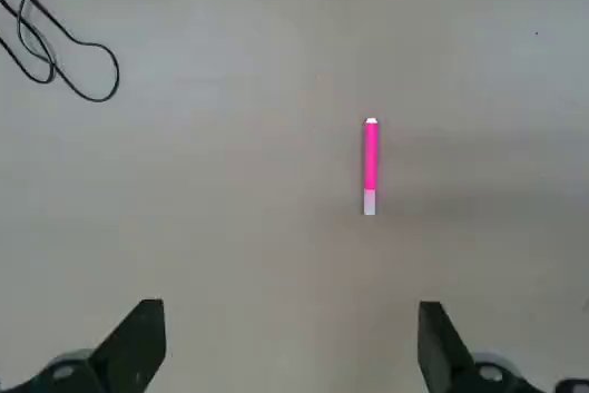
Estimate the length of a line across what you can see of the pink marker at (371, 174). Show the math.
True size ≈ 13.3 cm
Edge pixels: (371, 118), (371, 215)
Apparent size = 215 - 118 = 97 px
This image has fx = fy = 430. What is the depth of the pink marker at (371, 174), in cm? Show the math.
Depth = focal length · true size / apparent size = 430 · 13.3 / 97 = 59.0 cm
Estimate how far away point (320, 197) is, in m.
0.60
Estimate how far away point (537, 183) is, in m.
0.60
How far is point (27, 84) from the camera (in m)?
0.58
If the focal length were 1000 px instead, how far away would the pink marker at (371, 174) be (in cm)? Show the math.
Depth = focal length · true size / apparent size = 1000 · 13.3 / 97 = 137.1 cm
